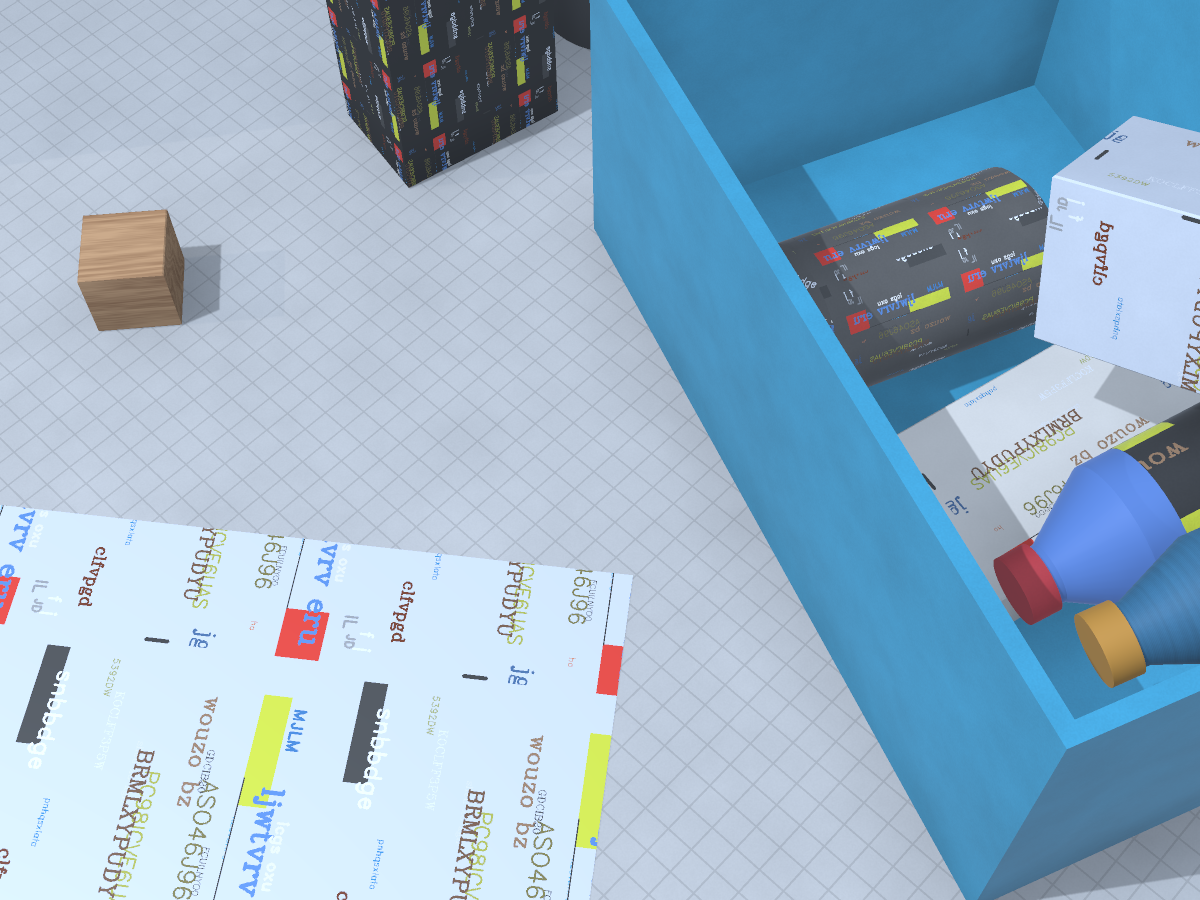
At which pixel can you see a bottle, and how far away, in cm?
(1109, 522), 66.3 cm

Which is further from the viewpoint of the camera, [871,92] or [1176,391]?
[871,92]

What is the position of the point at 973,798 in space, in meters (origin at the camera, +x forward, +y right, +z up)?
(0.632, 0.138, -0.129)

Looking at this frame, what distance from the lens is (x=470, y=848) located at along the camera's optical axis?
0.695 meters

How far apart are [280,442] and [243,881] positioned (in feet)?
0.686

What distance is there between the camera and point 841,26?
0.805 metres

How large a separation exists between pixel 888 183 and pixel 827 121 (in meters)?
0.046

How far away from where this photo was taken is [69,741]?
0.721m

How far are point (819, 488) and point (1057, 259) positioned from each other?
5.11 inches

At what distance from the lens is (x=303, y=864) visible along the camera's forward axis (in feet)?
2.271

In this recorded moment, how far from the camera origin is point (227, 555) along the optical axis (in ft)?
2.517

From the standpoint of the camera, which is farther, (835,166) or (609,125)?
(835,166)

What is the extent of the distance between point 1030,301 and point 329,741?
36.8 cm

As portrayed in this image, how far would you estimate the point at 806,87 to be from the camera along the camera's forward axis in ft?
2.727

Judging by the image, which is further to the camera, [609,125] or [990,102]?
[990,102]

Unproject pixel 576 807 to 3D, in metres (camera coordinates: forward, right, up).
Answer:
(0.704, -0.010, -0.147)

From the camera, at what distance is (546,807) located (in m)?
0.704

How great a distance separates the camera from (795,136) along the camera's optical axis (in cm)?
85.9
